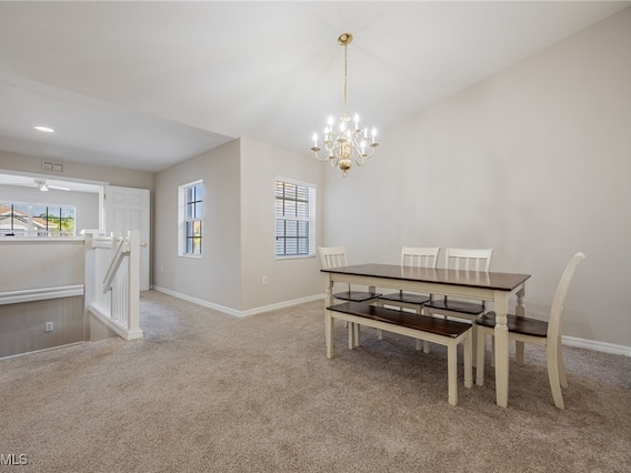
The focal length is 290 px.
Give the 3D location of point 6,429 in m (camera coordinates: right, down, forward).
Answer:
(-1.69, 1.06, 1.52)

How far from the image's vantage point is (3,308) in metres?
3.58

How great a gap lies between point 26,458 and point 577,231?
4.42 m

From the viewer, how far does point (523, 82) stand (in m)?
3.23

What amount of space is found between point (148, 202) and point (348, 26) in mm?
4956

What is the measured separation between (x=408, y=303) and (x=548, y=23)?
2.94 m

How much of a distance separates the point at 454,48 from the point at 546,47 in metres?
1.01

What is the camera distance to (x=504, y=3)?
2.50 m

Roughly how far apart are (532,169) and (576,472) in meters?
2.79

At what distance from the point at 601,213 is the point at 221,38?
150 inches

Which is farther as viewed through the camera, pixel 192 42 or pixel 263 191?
pixel 263 191

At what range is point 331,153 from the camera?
276cm

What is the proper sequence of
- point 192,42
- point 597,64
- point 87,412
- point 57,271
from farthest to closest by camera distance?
point 57,271, point 597,64, point 192,42, point 87,412

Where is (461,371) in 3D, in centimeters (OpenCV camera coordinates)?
(117, 108, 235)

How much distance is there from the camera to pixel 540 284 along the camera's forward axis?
314cm

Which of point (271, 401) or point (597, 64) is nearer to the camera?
point (271, 401)

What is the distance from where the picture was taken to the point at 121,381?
208 cm

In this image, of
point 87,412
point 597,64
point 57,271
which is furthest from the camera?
point 57,271

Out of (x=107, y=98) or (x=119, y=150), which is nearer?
(x=107, y=98)

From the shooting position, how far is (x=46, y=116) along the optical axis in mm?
3166

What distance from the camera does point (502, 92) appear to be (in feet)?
11.0

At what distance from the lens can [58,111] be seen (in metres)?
3.08

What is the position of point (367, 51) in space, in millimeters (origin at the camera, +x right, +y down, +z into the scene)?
(509, -1835, 2880)
